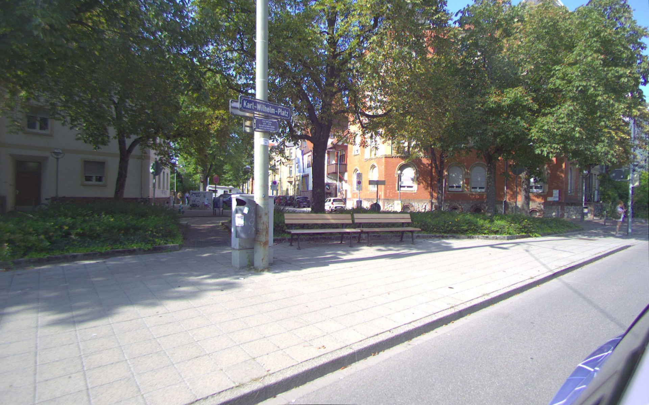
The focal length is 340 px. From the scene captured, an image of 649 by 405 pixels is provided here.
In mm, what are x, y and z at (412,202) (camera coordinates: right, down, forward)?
(8507, 324, 31012)

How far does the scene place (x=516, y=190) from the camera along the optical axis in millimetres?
29567

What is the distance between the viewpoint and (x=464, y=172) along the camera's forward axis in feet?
102

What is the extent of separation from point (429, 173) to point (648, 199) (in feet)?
62.6

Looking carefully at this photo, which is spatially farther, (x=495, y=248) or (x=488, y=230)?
(x=488, y=230)

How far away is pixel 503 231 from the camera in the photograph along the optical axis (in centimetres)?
1190

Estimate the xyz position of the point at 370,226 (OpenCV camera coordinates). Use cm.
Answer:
(144, 78, 956)

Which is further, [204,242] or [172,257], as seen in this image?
[204,242]

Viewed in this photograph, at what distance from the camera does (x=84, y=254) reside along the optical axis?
625cm

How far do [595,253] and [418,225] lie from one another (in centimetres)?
493

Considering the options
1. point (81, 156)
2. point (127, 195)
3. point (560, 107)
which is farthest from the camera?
point (127, 195)

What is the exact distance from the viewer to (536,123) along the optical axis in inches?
526

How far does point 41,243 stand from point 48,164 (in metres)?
20.2

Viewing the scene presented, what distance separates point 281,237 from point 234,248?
291 centimetres

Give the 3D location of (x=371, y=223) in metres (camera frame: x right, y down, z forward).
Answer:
(1.65, 0.76, 10.74)

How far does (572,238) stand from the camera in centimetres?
1266

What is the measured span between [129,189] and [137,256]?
67.9 feet

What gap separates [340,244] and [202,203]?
24719mm

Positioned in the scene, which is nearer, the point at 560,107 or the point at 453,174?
the point at 560,107

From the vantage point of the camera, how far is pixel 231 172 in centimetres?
5781

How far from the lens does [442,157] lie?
27824 mm

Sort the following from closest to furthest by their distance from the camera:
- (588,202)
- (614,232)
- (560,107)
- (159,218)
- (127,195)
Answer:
1. (159,218)
2. (560,107)
3. (614,232)
4. (127,195)
5. (588,202)

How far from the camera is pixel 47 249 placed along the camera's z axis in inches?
236
